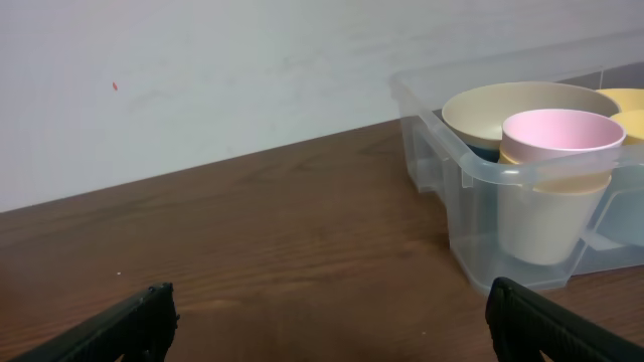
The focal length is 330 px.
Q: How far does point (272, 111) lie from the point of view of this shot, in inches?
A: 23in
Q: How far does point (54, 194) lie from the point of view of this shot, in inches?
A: 23in
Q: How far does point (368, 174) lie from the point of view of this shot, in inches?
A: 19in
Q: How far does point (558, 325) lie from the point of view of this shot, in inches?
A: 3in
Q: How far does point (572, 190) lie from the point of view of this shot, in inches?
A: 8in
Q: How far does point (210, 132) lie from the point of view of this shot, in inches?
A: 23in
